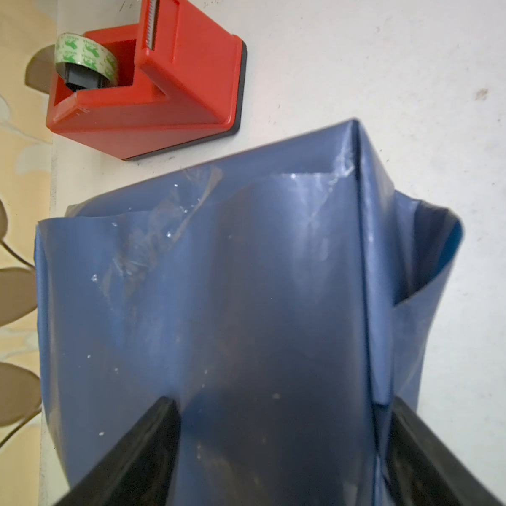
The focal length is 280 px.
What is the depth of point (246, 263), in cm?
8.6
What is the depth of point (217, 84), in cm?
17.9
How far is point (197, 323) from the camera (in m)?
0.097
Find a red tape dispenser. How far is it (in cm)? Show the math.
Pixel: (168, 104)
Edge pixels: (56, 70), (243, 88)
Span in pixels = sqrt((243 - 56)^2 + (88 - 70)^2) = 188 px
True span ≈ 12.5 cm
Distance from the camera = focal length * true span / span in pixels = 280 * 12.5 / 188 = 18.6 cm
